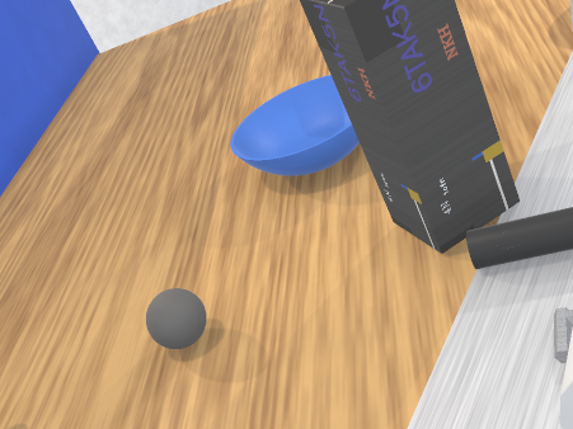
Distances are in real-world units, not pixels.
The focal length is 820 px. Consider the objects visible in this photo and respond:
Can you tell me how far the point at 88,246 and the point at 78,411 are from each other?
0.791 ft

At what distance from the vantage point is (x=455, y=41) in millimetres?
497

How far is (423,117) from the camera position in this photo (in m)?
0.506

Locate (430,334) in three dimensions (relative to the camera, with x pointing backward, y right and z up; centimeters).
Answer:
(-49.4, 8.6, -7.2)

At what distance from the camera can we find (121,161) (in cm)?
93.4

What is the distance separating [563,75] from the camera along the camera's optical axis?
0.679m

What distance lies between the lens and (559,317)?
17.58 inches

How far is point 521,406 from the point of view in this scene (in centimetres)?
41.9

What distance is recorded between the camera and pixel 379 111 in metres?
0.502

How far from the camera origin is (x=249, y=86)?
964mm

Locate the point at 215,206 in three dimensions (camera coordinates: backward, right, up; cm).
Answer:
(-74.7, -6.5, 0.8)

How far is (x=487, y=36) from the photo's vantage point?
809 millimetres

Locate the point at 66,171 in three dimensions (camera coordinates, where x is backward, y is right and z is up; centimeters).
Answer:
(-97.9, -26.4, 5.1)
